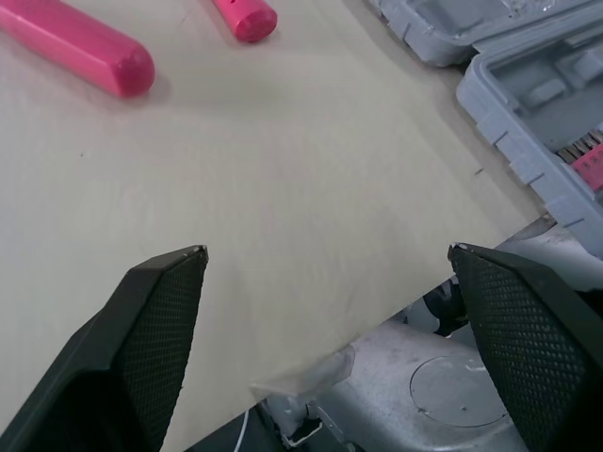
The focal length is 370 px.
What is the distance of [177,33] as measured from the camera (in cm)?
16.9

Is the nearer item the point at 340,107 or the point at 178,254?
the point at 178,254

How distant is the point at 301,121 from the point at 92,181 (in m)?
0.09

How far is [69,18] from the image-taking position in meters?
0.14

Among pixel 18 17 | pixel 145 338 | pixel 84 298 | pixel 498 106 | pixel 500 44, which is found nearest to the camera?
pixel 145 338

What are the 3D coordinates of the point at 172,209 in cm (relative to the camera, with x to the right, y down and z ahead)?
(-4.5, -0.6, 13.5)

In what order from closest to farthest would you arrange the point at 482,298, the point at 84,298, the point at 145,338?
the point at 145,338, the point at 482,298, the point at 84,298

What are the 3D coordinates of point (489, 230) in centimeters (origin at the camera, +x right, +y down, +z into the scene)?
(8.6, 0.2, 16.5)

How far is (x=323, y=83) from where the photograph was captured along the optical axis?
0.586ft

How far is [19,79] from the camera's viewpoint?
140mm

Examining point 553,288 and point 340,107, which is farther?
point 340,107

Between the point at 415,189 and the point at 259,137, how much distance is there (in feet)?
0.24

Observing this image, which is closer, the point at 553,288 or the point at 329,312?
the point at 553,288

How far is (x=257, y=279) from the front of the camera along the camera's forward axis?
0.13m

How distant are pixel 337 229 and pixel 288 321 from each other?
1.64 inches

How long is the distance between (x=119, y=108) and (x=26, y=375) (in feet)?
0.32

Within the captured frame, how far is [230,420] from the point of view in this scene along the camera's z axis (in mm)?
114

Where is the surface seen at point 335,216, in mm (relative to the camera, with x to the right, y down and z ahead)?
(16, -4, 150)

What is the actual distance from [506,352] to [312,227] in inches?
3.28

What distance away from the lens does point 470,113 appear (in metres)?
0.19

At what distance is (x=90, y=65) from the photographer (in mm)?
139

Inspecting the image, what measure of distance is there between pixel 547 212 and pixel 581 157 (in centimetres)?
2.9

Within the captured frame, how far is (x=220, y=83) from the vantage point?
163 millimetres
